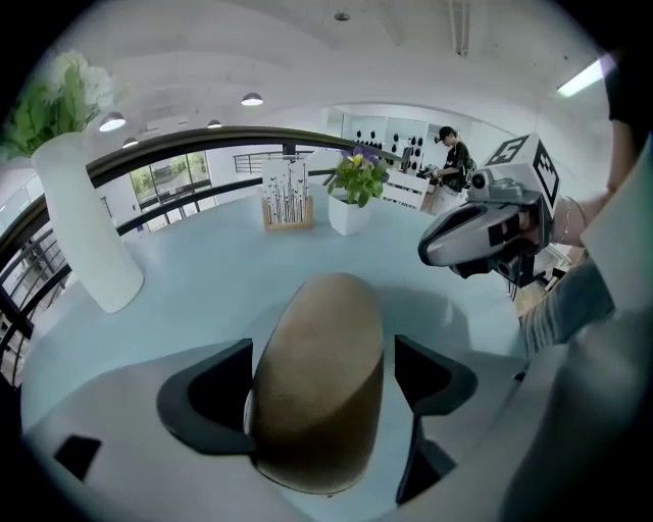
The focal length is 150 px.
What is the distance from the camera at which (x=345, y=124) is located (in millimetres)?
3897

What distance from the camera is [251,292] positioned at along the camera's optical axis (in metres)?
0.18

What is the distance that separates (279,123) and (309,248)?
16.328ft

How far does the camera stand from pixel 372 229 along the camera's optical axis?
13.34 inches

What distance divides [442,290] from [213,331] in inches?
11.95

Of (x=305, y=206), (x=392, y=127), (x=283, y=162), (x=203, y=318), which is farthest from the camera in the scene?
(x=392, y=127)

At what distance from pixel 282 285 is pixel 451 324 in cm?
22.1

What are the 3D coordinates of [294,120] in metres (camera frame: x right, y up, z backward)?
(-0.881, 3.943, -3.328)

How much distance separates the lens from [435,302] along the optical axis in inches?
7.18

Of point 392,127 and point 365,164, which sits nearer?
point 365,164

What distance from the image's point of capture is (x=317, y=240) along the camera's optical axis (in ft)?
0.94

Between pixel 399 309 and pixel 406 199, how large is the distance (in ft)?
4.18

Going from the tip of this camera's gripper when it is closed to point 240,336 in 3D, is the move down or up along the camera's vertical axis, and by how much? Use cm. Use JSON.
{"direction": "down", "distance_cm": 2.0}

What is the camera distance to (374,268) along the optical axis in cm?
23.1

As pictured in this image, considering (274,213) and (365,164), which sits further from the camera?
(274,213)

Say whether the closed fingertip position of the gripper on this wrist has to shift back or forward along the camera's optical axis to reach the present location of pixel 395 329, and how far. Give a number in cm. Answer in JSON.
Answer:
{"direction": "forward", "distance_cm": 4.1}

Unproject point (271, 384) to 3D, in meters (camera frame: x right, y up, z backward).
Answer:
(-0.027, -0.060, -0.062)

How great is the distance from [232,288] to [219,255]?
0.09 m

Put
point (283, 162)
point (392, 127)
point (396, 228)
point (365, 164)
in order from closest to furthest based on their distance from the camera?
1. point (365, 164)
2. point (283, 162)
3. point (396, 228)
4. point (392, 127)

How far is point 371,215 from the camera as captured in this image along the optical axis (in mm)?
409

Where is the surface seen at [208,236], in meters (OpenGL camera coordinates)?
(-0.247, 0.056, -0.276)

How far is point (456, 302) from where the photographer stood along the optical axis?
0.18 meters

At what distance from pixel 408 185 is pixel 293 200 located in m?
1.19

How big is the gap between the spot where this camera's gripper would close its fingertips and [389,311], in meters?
0.09

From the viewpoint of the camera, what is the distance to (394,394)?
101 mm

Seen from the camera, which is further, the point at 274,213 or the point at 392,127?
the point at 392,127

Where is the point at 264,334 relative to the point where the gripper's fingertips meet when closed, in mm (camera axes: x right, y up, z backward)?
(-69, -18, -28)
